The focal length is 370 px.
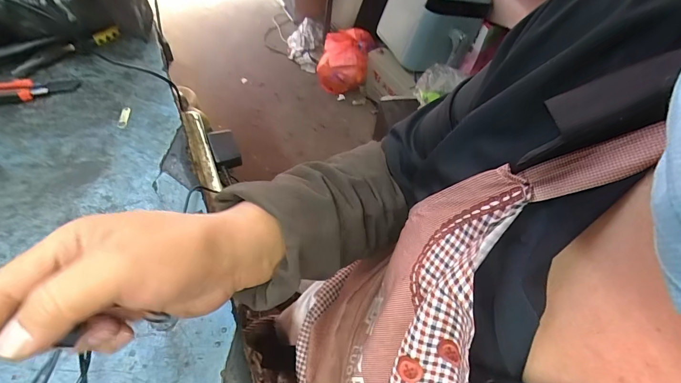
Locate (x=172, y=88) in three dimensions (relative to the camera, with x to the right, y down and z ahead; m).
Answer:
(-0.224, -0.137, 0.494)

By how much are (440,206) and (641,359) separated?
0.440 feet

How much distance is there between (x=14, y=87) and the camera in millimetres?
463

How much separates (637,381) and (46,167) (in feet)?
1.746

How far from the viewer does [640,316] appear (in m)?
0.166

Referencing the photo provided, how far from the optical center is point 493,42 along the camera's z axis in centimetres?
151.0

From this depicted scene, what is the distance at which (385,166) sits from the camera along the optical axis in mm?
382

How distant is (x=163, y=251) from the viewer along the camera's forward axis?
208 millimetres

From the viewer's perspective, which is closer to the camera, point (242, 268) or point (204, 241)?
point (204, 241)

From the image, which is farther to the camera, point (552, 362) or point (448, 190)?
point (448, 190)

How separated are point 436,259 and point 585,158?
0.108 metres

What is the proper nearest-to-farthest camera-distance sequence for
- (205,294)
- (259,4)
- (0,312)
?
1. (0,312)
2. (205,294)
3. (259,4)

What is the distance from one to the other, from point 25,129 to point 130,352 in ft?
1.024

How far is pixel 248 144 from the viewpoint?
4.793 feet

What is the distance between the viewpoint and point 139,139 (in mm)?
441

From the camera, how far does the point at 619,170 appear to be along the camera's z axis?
0.584ft

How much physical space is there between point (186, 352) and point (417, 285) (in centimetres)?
20.8

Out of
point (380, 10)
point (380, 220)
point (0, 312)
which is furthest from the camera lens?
point (380, 10)

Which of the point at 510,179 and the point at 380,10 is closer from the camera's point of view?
the point at 510,179

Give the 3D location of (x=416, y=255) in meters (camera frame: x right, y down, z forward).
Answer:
(0.057, 0.047, 0.276)

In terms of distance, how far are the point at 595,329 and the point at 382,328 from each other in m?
0.143

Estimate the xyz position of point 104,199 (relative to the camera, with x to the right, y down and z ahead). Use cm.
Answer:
(-25.1, 0.8, 39.4)

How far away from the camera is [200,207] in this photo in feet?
1.307
